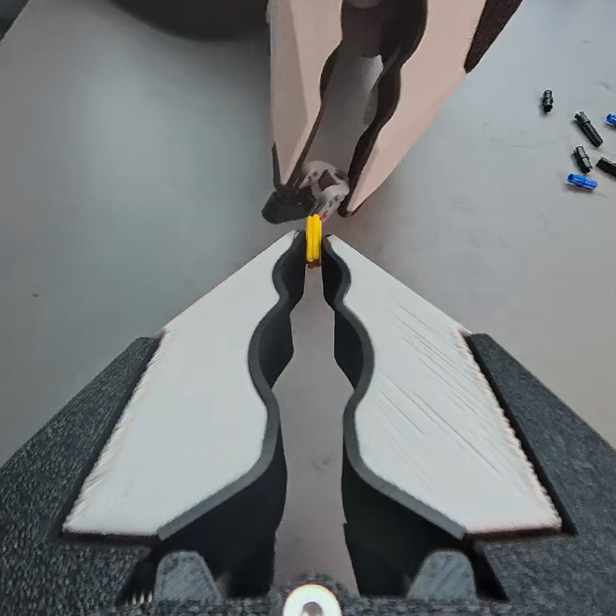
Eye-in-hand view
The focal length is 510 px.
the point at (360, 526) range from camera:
7.8 cm
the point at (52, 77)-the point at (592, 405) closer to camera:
the point at (592, 405)
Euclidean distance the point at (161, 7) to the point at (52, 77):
7.2 cm
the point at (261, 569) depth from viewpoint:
15.8 cm
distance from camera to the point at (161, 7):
27.0 cm
